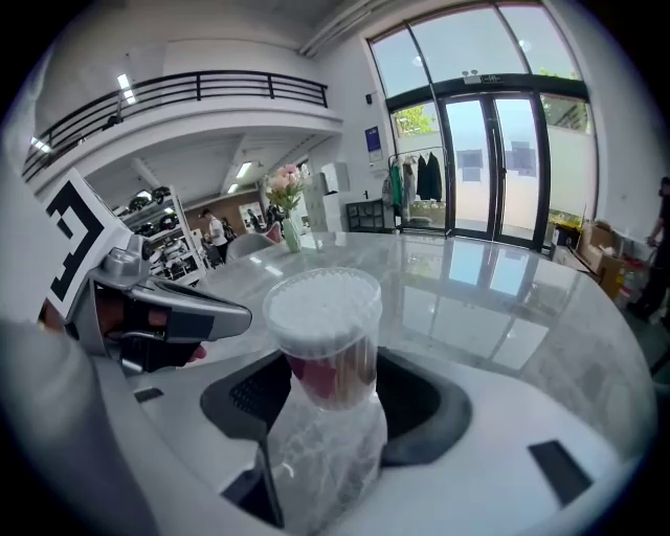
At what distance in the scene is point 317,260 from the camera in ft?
1.50

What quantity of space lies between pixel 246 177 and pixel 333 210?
12.614 feet

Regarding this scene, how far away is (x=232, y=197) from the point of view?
531.5cm

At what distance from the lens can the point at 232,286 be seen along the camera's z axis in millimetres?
398

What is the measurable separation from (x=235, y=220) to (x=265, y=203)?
4.645 feet

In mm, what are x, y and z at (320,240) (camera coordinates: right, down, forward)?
(-56, -140, 667)

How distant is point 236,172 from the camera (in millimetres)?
3662

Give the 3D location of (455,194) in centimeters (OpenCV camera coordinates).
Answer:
(203.0, -131.3, 209.0)

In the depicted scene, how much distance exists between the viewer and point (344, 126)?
258.7cm

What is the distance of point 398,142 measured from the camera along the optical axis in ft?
7.74

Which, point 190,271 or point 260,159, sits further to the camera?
point 260,159

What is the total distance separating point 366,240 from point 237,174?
4.81m

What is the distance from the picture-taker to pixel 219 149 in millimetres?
2339

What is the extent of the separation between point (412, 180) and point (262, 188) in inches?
225.82

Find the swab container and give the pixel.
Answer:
(330, 372)

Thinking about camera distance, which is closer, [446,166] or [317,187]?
[446,166]

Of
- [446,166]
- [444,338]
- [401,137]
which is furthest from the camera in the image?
[401,137]

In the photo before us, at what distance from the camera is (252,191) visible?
5679 mm
